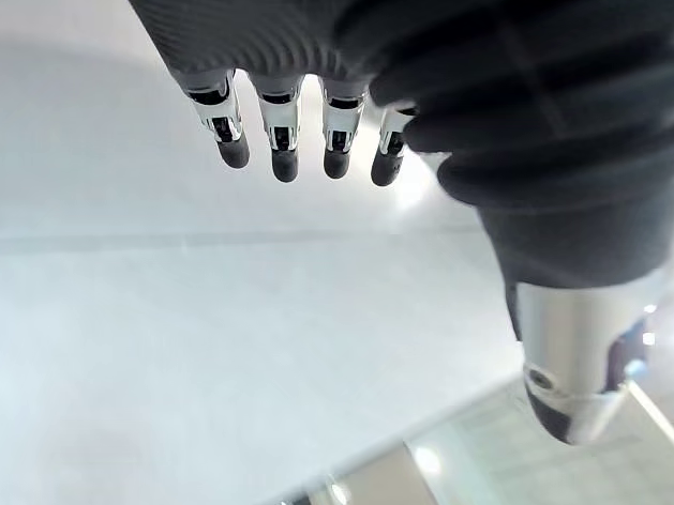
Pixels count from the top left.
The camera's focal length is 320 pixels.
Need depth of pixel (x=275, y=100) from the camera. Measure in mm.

approx. 157 mm

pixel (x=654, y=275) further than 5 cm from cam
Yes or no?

yes

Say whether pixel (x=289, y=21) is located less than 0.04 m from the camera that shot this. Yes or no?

no

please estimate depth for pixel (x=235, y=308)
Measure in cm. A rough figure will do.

approx. 57 cm

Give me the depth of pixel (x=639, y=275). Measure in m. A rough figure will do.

approx. 0.06 m

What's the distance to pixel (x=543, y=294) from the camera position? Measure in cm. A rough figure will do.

approx. 7 cm

